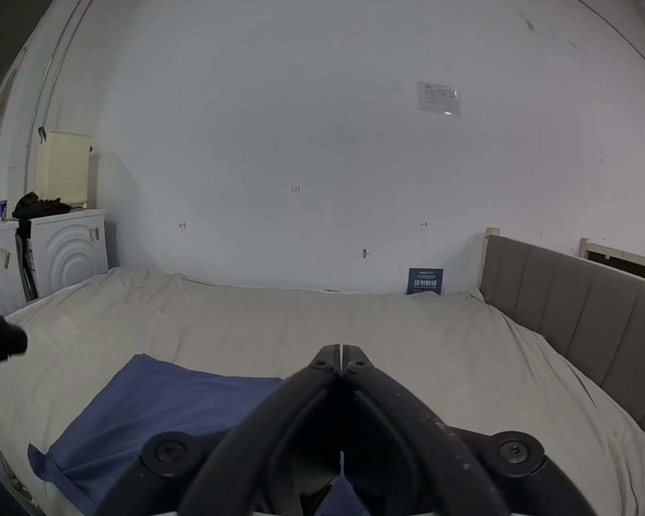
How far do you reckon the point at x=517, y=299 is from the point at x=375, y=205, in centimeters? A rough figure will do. About 73 cm.
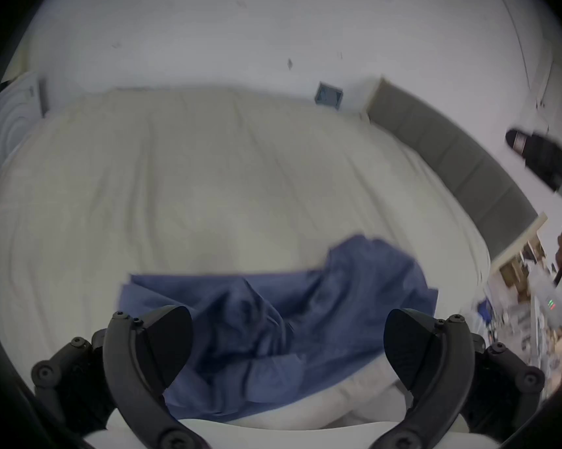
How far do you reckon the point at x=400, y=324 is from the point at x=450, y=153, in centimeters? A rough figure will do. About 90 cm.
